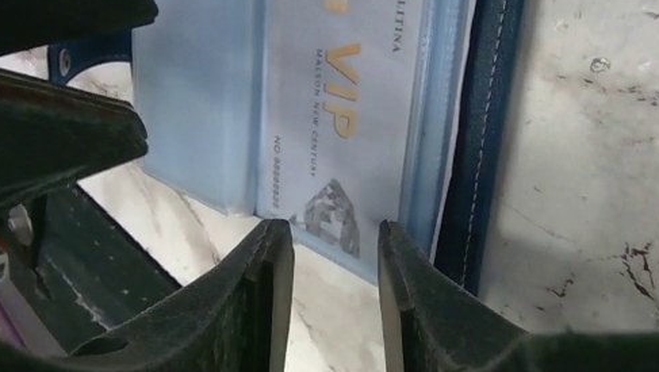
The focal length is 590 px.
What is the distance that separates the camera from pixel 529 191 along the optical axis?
0.462 feet

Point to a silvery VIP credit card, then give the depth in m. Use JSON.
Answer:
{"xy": [338, 121], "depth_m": 0.164}

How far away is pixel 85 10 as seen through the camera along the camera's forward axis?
159 millimetres

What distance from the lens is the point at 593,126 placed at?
0.415 ft

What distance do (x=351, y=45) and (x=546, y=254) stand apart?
0.239 feet

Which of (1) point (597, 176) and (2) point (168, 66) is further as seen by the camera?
(2) point (168, 66)

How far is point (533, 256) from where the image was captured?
145 mm

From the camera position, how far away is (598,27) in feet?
0.393

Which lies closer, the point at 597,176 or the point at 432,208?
the point at 597,176

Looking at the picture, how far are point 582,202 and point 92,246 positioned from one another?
26.5 cm

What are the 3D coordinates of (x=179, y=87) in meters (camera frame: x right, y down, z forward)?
(-0.052, -0.035, 0.206)

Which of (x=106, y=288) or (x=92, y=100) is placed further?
(x=106, y=288)

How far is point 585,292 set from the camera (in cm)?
13.8

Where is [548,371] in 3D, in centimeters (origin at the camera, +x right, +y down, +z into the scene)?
(1.2, 1.0, 3.2)

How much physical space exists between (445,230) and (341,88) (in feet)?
0.156

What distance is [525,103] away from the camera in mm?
136

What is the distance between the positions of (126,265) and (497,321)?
25.3 centimetres

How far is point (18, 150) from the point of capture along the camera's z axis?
5.01 inches
